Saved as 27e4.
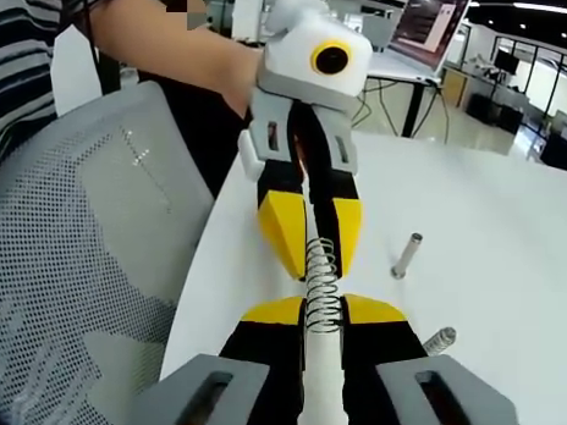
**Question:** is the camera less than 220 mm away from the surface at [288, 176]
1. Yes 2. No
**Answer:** 1

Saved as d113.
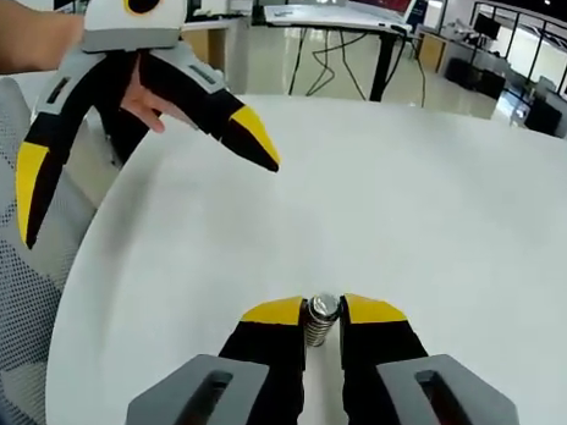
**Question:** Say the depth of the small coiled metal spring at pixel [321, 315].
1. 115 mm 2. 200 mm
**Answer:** 1

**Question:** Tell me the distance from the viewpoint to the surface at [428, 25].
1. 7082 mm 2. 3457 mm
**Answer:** 2

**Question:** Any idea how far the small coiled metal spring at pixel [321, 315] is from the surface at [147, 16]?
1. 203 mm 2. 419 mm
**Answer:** 1

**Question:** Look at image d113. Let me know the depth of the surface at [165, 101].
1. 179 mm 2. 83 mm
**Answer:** 1

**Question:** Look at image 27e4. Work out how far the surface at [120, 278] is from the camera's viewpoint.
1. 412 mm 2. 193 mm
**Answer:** 2

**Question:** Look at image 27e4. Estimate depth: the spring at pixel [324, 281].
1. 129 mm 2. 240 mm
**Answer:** 1

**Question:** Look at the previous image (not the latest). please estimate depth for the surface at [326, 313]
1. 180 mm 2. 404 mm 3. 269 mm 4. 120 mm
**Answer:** 4

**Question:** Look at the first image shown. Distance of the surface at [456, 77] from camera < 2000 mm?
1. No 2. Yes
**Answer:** 1

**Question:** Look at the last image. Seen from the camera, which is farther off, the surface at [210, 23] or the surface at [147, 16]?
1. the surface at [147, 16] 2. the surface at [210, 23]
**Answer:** 2

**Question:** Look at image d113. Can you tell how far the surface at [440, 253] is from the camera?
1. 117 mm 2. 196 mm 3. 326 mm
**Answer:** 2

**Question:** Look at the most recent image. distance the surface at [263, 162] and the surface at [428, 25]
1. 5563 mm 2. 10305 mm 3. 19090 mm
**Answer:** 1

